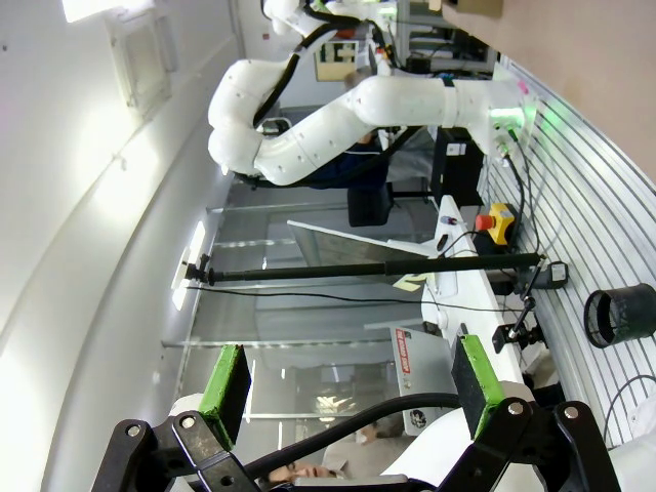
1. How far is point [298, 199] to point [81, 108]?
(a) 2.75 m
(b) 0.86 m
(c) 1.54 m
(d) 0.48 m
a
2. How far is point [132, 289] to point [280, 232]?
(a) 1.89 m
(b) 3.79 m
a
3. How far is point [407, 202] to point [78, 190]?
(a) 0.31 m
(b) 1.47 m
(c) 0.68 m
(d) 3.19 m
d
4. Do you think point [263, 447] or point [407, 202] is closer to the camera?
(a) point [407, 202]
(b) point [263, 447]
b
5. Taking point [81, 108] as the reference, how far behind it is point [298, 199] in depth?
(a) 4.91 m
(b) 2.49 m
(c) 9.69 m
(d) 19.10 m
b
6. Which is the more faraway one, point [280, 232] or point [78, 190]?
(a) point [78, 190]
(b) point [280, 232]
b
7. From the camera, how far is point [132, 289]?
(a) 1.50 m
(b) 2.36 m
b
